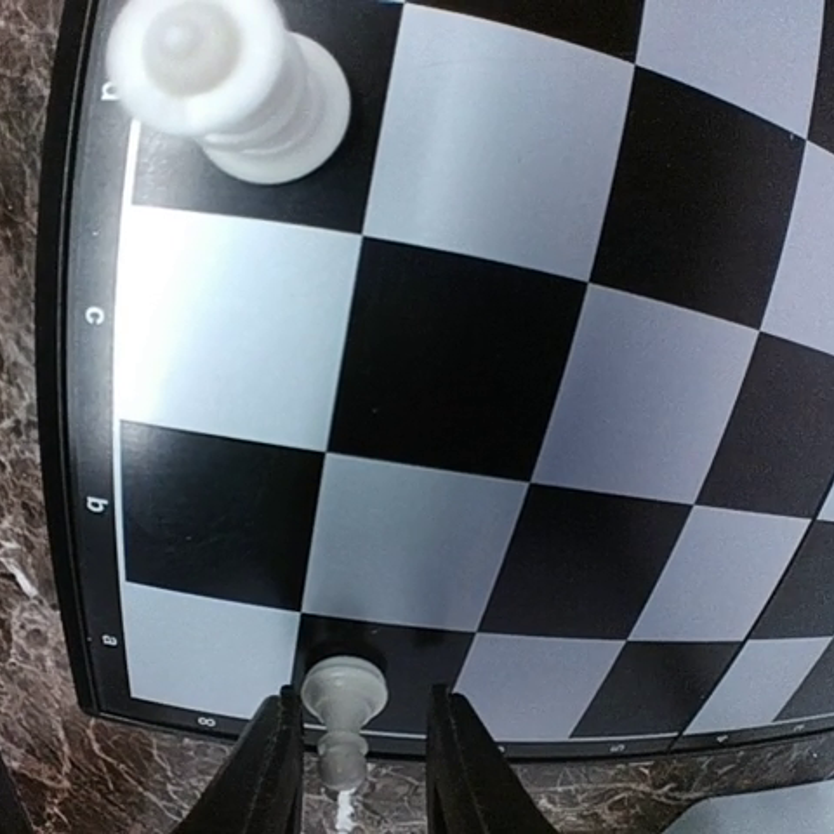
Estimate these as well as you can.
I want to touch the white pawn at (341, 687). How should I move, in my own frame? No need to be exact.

To land the fingertips on the white pawn at (341, 687), translate the gripper 4 mm to the left, 1 mm up and 6 mm forward.

